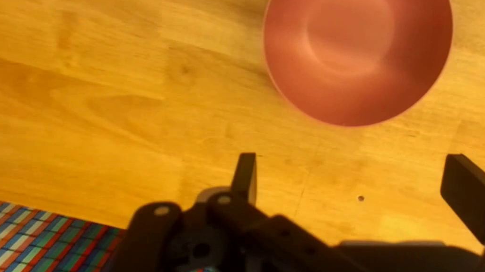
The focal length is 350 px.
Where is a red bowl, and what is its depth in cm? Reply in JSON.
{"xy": [359, 22], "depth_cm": 38.9}
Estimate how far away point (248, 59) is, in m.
0.42
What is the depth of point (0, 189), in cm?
51.3
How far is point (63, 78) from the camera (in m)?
0.44
